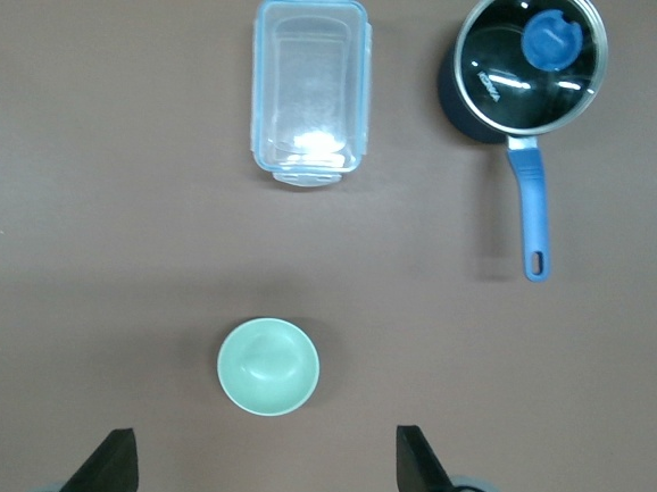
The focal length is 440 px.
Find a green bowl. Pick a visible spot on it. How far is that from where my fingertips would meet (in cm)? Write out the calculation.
Where the fingertips would meet: at (267, 434), depth ≈ 16.4 cm
Green bowl: at (266, 358), depth ≈ 63.5 cm
Forward = object depth - fingertip depth = 63.5 - 16.4 = 47.1 cm
Right of the fingertips ≈ -3.2 cm
Down from the fingertips ≈ 6.1 cm
Straight-line distance = √(forward² + right² + down²) = √(47.1² + (-3.2)² + 6.1²) = 47.6 cm
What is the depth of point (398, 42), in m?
0.585
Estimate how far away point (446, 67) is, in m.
0.549
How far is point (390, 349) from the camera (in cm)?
63.4
